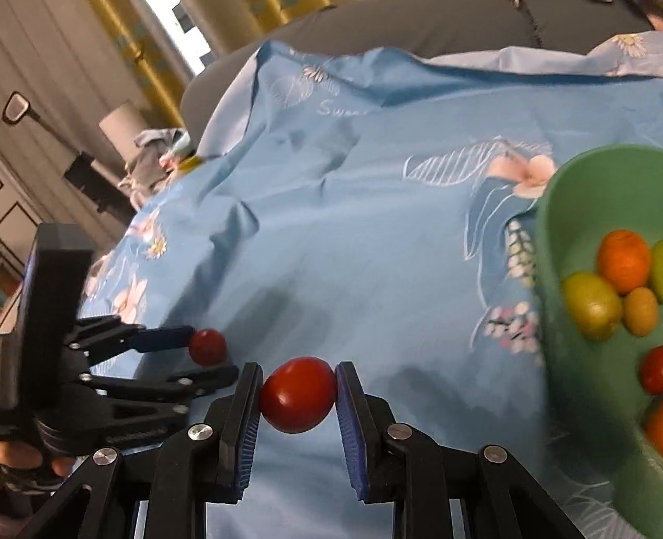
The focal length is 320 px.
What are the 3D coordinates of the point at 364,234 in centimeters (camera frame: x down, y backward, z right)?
(-3.1, -28.2, 2.9)

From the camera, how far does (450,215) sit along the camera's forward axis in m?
0.254

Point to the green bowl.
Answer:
(615, 348)

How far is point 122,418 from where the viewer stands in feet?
0.413

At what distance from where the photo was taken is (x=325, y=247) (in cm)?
29.1

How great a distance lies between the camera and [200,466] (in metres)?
0.064

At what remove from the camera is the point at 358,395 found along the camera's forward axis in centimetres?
9.5

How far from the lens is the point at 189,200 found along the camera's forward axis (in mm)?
472

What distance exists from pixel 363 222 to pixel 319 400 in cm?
21.0

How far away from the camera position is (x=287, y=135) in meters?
0.483

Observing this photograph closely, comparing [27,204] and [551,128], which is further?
[27,204]

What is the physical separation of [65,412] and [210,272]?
8.34 inches

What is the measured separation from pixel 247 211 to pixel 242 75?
0.366 meters

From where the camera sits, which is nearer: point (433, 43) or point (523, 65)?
point (523, 65)

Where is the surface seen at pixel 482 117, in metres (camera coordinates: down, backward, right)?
(-0.197, -0.353, 0.199)

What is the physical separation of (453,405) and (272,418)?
0.328 ft

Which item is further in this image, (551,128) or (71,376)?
(551,128)

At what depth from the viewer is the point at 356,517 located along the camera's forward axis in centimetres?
11.2
